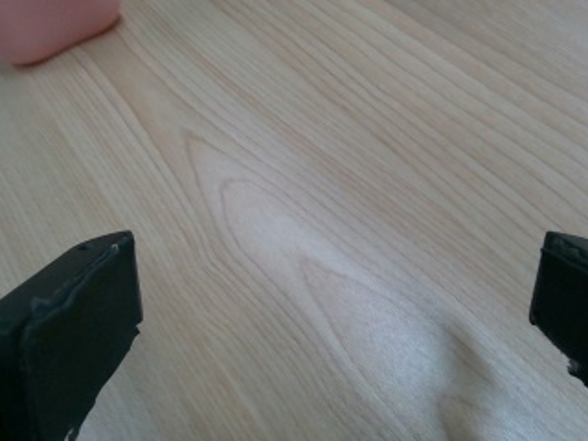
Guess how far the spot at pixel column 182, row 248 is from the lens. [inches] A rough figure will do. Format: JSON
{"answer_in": 5}
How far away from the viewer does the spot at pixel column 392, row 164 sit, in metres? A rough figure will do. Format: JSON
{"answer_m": 0.15}
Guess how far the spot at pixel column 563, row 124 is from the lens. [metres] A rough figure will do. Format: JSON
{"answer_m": 0.16}
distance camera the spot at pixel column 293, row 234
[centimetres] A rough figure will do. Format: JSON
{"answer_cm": 14}
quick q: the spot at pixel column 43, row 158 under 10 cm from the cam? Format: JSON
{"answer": false}
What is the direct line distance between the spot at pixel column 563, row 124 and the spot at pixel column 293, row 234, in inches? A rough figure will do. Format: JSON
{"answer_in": 5}
